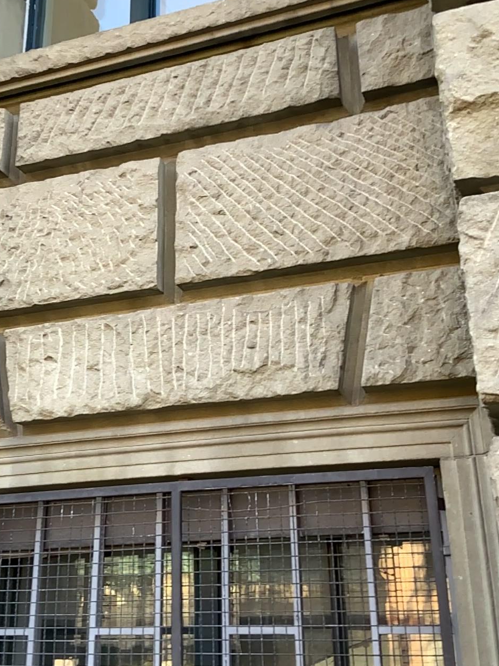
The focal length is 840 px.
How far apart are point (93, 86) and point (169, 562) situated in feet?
5.00

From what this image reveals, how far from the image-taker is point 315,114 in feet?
8.13

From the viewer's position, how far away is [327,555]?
2.17 meters

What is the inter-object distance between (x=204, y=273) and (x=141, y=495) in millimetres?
664

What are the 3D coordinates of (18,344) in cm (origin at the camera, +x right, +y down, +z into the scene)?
(-70, 4, 252)

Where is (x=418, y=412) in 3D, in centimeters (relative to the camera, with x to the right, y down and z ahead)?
(42, 20, 213)

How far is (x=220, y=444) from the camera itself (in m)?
2.28

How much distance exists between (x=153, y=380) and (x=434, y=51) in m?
1.12

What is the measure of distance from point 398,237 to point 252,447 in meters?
0.68

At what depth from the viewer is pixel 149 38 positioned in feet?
8.85

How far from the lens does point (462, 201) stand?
182cm

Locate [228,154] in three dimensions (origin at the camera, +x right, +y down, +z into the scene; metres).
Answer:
(-0.06, -0.53, 2.48)

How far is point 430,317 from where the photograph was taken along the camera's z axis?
211 centimetres

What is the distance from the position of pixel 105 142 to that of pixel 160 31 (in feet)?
1.37

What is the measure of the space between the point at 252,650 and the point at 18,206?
1503 mm

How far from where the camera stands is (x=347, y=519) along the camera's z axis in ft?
7.42

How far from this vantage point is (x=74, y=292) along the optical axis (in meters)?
2.49

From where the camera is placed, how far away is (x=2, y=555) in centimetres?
252
